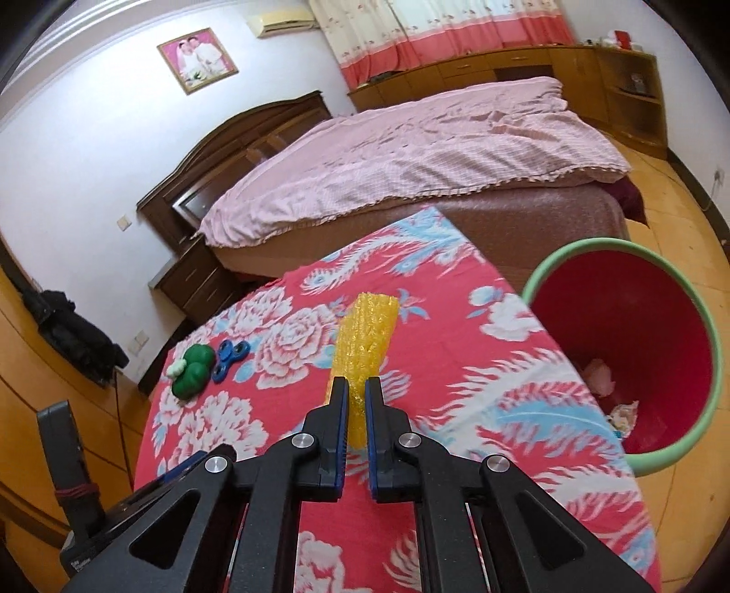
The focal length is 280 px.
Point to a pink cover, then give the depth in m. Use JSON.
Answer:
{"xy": [410, 150], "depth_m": 0.758}

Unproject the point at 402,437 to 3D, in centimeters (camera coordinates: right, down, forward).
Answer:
(1.3, 3.8, 7.8)

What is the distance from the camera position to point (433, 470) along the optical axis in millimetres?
64

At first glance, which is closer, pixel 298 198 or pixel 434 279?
pixel 434 279

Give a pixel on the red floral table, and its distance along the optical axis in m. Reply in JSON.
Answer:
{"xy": [478, 388], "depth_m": 0.187}

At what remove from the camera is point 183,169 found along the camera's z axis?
60.40 inches

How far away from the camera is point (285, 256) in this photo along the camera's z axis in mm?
1131

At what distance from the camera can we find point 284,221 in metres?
0.979

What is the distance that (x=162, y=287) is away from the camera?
1.356 m

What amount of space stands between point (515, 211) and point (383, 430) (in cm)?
58.0

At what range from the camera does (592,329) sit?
28.8cm

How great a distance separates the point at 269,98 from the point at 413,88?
145.9 cm

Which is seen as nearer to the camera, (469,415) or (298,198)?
(469,415)

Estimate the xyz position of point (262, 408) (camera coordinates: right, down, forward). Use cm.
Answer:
(-10.1, 10.1, 27.0)

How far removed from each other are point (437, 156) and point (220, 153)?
1853 millimetres

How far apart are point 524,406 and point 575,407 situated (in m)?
0.037

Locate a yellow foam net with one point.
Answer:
[362,340]

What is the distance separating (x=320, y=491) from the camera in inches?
2.60

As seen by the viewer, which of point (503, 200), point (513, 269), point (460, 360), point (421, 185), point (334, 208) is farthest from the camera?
point (334, 208)

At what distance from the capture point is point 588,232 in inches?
16.55
